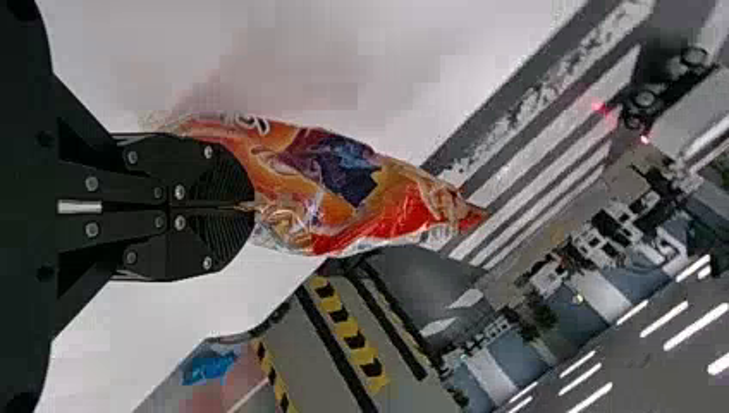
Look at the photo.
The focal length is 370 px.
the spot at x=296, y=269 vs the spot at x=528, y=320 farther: spot at x=528, y=320
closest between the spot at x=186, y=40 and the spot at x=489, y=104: spot at x=186, y=40
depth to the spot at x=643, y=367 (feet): 21.4
